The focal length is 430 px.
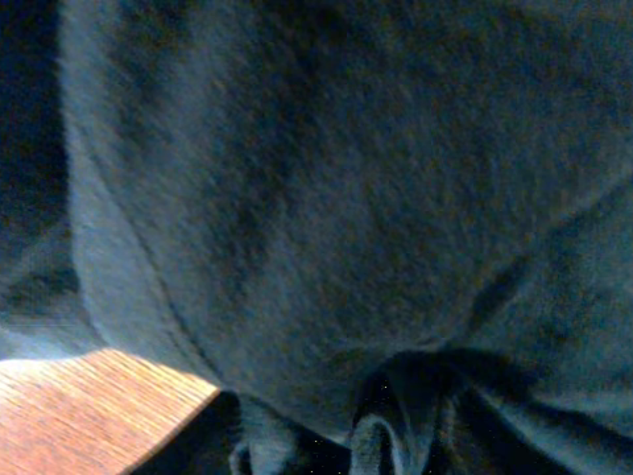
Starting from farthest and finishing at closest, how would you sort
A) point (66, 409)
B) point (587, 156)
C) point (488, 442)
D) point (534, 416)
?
1. point (66, 409)
2. point (534, 416)
3. point (587, 156)
4. point (488, 442)

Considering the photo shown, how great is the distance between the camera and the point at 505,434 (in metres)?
0.062

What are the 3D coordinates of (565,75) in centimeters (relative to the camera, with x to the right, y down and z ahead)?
(5.0, -3.3, 8.3)

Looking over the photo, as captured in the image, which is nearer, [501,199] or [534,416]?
[501,199]

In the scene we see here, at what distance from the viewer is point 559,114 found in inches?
3.32

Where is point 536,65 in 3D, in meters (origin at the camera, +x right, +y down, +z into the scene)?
(0.044, -0.034, 0.081)

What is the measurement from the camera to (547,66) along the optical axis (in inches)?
3.22

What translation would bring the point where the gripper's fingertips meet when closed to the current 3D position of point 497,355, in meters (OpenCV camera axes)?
(0.040, -0.004, 0.011)

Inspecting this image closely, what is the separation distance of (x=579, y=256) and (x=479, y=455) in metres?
0.061

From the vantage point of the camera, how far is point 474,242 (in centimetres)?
9.0

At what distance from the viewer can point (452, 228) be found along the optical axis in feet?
0.286

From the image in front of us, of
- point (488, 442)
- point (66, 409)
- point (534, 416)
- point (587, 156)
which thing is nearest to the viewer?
point (488, 442)

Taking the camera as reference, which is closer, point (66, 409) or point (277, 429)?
point (277, 429)

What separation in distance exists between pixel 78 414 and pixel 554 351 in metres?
0.136

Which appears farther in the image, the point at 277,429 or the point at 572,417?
the point at 572,417

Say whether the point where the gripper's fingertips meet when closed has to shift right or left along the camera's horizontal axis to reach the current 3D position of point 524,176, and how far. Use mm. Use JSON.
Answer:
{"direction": "right", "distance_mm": 38}

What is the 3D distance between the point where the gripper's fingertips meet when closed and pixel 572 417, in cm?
6.9

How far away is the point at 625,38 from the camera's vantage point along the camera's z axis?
0.262 feet

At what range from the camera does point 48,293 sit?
3.57 inches

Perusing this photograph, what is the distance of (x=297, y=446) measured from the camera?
0.093 m

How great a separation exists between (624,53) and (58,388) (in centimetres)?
16.6

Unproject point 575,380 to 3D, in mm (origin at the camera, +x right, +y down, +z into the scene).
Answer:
(68, 38, 107)

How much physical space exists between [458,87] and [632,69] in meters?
0.038

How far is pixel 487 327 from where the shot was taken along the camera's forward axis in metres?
0.104

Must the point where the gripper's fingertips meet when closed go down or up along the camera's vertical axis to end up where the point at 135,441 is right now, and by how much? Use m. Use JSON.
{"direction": "down", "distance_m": 0.028}

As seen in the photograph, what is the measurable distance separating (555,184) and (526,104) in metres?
0.019

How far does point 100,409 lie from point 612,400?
5.70 inches
